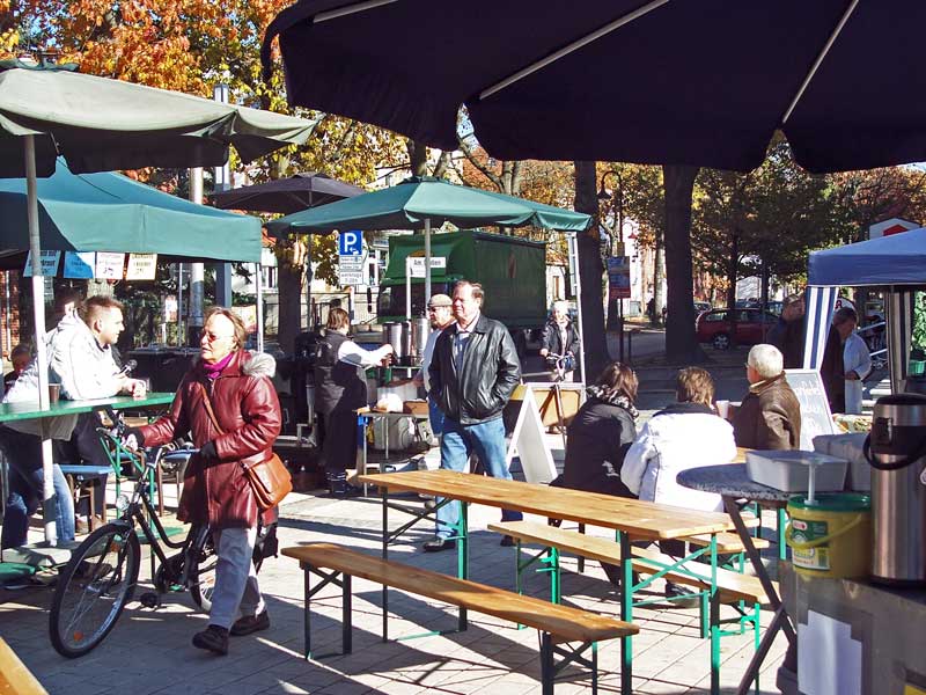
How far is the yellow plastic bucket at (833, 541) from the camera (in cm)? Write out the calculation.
Edge pixels: (828, 493), (828, 578)
True size ≈ 21.8 cm
Apparent size = 578 - 493 = 85 px
Focal length ≈ 1150 px
Depth = focal length · true size / apparent size = 1150 · 21.8 / 85 = 294.9 cm
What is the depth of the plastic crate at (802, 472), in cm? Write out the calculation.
Edge pixels: (746, 472), (847, 472)
True size ≈ 27.9 cm
Apparent size = 847 - 746 = 101 px
Depth = focal length · true size / apparent size = 1150 · 27.9 / 101 = 317.7 cm
